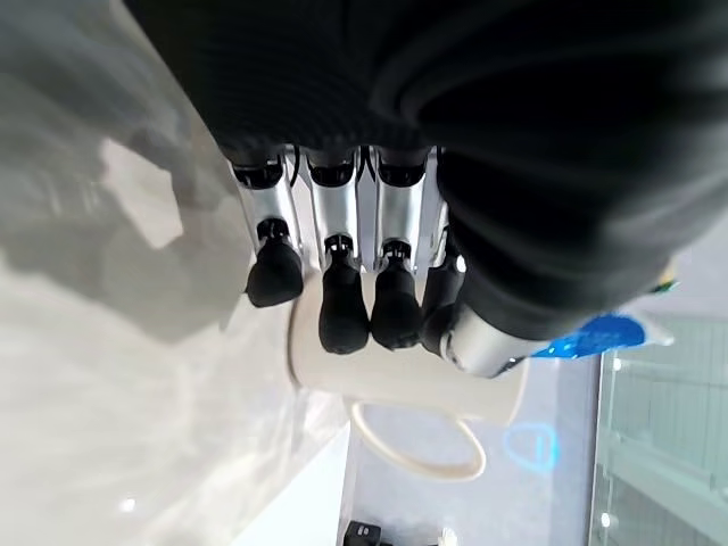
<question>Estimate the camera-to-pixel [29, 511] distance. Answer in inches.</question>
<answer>3.0 inches</answer>
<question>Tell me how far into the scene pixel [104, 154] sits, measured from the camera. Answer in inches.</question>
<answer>3.5 inches</answer>
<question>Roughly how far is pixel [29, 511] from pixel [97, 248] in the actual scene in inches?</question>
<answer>2.4 inches</answer>
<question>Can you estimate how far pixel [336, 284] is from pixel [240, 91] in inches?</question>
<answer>3.3 inches</answer>
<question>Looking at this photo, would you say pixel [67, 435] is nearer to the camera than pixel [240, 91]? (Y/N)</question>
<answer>N</answer>
